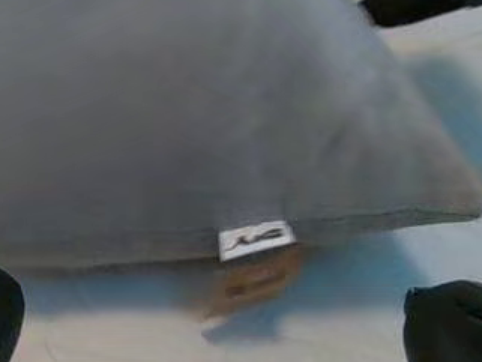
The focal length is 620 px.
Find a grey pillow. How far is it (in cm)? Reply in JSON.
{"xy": [147, 81], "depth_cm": 23.7}
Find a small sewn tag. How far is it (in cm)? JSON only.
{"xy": [275, 235], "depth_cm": 25.0}
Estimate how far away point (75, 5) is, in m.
0.253
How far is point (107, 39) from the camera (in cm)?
24.3
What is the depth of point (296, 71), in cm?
23.0
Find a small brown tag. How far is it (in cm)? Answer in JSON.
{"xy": [259, 280], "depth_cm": 27.6}
